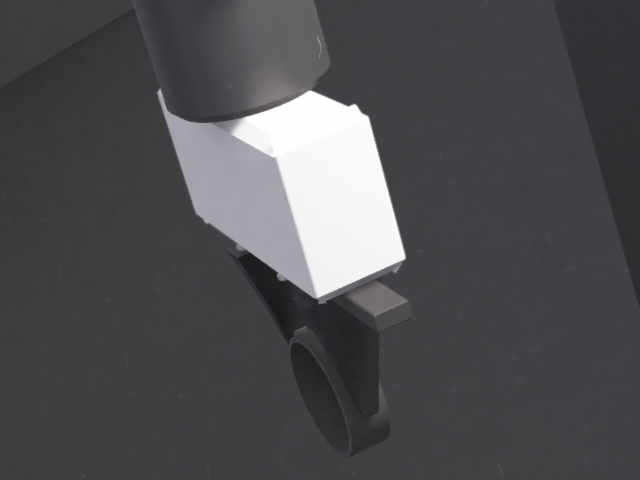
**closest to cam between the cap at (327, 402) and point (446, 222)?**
The cap at (327, 402)

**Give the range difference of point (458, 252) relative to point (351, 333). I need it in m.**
Roughly 1.61 meters

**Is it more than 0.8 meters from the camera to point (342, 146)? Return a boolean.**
False

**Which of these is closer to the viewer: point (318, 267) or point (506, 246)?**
Point (318, 267)

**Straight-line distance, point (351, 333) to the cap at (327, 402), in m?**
Roughly 0.06 meters

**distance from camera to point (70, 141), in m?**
Roughly 2.60 meters

